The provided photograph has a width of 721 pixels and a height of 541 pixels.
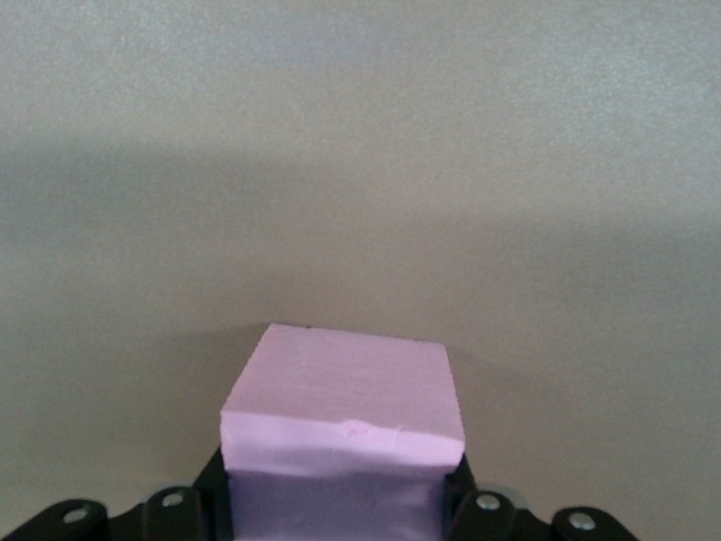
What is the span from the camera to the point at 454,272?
6.58 inches

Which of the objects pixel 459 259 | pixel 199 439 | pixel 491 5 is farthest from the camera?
pixel 199 439

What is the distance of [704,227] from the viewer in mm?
157

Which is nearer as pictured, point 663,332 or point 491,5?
point 491,5

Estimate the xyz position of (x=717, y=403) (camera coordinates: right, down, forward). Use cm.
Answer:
(12.9, 4.8, 17.3)

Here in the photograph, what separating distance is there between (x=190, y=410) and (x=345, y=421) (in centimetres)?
8.6

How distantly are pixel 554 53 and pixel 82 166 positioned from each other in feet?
0.504

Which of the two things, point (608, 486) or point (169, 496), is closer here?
point (169, 496)

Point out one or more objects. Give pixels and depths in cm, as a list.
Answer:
- light pink block (344,407): 13.5 cm

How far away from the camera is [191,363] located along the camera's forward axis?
0.600 ft

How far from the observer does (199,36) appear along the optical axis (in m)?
0.153

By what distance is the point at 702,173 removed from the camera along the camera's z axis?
153mm

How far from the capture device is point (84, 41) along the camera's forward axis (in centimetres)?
15.5

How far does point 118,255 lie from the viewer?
17.3cm

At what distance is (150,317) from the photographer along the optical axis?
0.179 meters

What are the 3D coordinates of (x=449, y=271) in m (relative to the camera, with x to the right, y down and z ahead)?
(0.030, 0.000, 0.167)

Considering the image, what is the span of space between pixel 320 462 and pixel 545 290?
93 mm

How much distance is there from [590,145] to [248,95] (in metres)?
0.108
